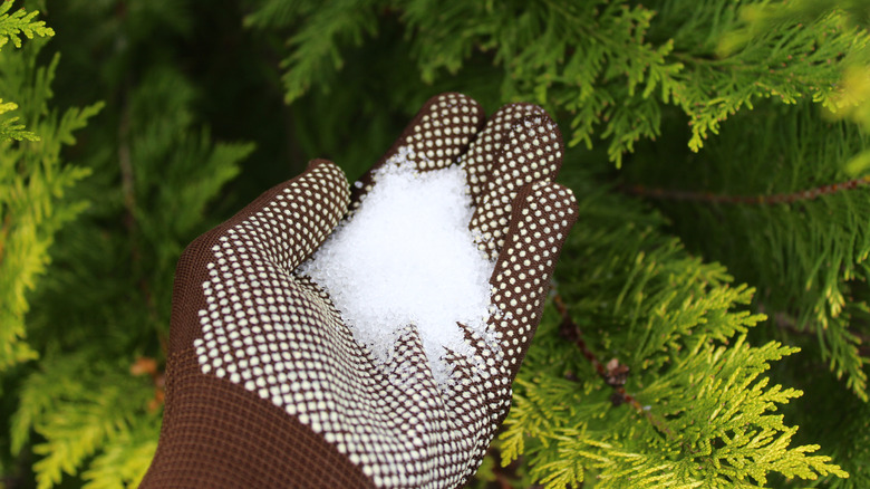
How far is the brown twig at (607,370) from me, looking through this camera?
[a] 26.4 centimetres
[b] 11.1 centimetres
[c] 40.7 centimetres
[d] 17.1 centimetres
a

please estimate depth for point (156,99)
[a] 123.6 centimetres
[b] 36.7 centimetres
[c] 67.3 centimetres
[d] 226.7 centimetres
b

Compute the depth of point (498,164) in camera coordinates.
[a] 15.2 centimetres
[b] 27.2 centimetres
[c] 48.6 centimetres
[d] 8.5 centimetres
b

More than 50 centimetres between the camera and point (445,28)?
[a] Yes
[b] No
b

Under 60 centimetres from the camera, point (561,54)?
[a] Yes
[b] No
a

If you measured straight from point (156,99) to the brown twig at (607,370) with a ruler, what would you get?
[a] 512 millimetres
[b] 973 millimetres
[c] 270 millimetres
c

